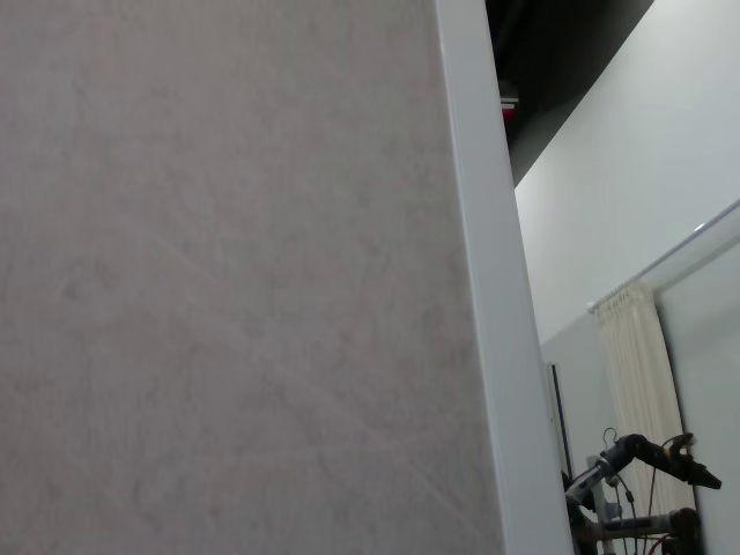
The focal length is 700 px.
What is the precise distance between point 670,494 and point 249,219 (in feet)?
10.079

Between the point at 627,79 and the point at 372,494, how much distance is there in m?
3.656

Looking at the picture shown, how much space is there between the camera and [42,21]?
28.40 inches

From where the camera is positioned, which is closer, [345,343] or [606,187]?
[345,343]

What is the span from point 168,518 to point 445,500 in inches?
9.25

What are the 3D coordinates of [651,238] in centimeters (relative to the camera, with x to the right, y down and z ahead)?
(131.8, -19.4, 339.5)

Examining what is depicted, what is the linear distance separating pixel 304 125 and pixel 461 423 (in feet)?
1.108

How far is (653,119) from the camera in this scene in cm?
350.6

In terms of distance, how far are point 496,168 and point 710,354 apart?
2728 millimetres

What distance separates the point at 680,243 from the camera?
123.81 inches

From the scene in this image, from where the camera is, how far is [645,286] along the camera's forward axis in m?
3.468

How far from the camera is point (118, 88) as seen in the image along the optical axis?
27.81 inches

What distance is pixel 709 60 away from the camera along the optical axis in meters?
3.171

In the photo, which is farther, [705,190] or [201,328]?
[705,190]

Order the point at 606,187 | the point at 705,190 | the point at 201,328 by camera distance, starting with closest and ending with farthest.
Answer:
the point at 201,328, the point at 705,190, the point at 606,187

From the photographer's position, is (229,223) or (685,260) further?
(685,260)

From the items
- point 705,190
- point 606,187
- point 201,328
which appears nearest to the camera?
point 201,328

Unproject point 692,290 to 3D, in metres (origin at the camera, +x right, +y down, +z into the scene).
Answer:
(1.437, 0.054, 3.232)

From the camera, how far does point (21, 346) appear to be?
0.600 m

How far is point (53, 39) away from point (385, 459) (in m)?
0.532

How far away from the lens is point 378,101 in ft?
2.442

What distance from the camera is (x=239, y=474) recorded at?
1.953 feet

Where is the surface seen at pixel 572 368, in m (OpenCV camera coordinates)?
(1.083, 0.496, 3.901)
